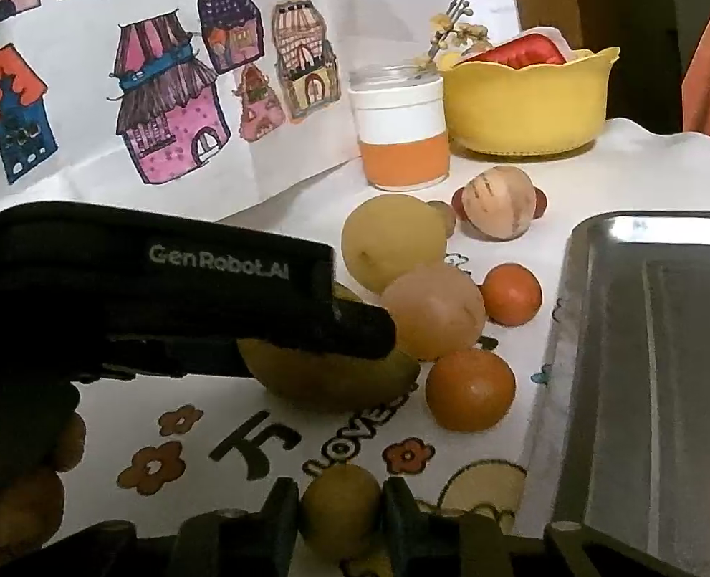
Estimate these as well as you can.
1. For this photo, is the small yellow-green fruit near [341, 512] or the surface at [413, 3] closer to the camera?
the small yellow-green fruit near [341, 512]
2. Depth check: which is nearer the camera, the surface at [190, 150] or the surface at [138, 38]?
the surface at [138, 38]
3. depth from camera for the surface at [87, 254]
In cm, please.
10.0 cm
